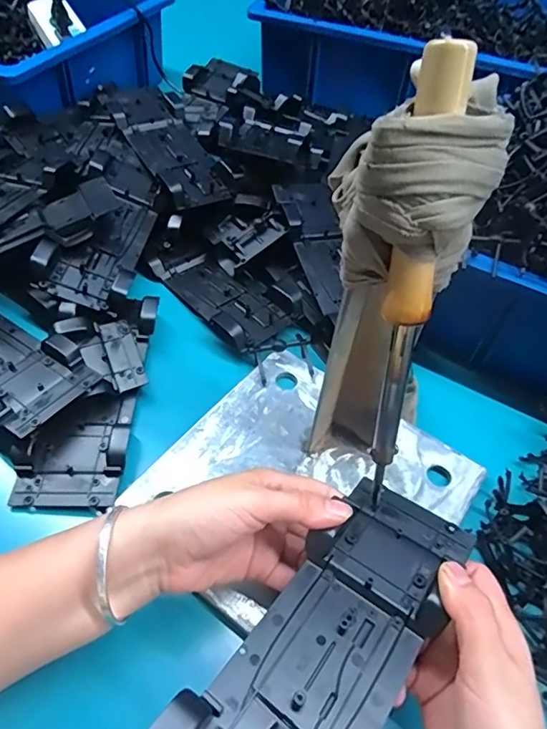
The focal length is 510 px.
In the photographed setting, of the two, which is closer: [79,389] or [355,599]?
[355,599]

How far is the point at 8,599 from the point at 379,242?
24.3 cm

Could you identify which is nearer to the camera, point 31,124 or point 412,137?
point 412,137

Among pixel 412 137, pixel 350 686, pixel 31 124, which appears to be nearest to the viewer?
pixel 412 137

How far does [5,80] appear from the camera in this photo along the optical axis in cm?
52.2

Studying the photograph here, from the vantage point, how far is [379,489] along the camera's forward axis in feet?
0.956

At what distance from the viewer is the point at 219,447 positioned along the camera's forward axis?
1.247 ft

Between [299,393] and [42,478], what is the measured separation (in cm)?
20.0

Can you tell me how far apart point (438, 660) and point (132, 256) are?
0.390m

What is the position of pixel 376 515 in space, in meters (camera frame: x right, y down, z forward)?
(0.059, 0.087, 0.293)

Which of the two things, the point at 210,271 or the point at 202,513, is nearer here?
the point at 202,513

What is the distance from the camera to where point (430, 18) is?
0.640m

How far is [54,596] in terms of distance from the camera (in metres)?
0.250

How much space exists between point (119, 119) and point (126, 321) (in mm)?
234

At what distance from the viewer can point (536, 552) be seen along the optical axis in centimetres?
33.6

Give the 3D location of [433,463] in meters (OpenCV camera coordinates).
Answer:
(0.120, 0.074, 0.384)

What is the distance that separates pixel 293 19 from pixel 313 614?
0.687 m

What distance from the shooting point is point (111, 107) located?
1.753 ft

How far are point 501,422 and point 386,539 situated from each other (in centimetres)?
18.4

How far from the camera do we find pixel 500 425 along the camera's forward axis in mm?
410

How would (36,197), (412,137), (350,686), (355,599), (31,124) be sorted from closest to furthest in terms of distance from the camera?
(412,137)
(350,686)
(355,599)
(36,197)
(31,124)

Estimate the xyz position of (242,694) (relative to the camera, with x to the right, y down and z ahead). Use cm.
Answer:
(-1.3, 14.3, 22.2)

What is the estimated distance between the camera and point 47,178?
0.477 m
